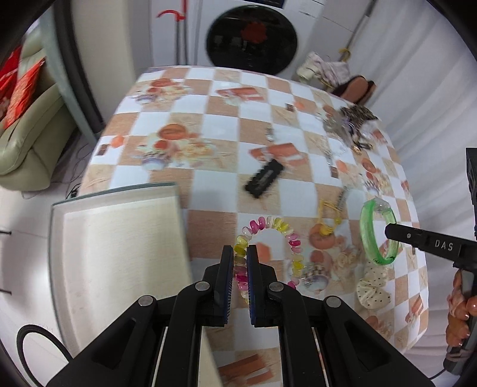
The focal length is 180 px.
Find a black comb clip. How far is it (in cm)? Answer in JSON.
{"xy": [264, 179], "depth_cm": 27.9}
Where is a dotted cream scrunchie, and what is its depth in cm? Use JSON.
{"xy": [373, 286], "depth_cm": 20.9}
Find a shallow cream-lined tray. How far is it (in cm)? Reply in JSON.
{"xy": [119, 247], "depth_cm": 20.1}
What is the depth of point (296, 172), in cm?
30.2
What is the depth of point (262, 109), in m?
0.351
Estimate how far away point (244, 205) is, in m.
0.261
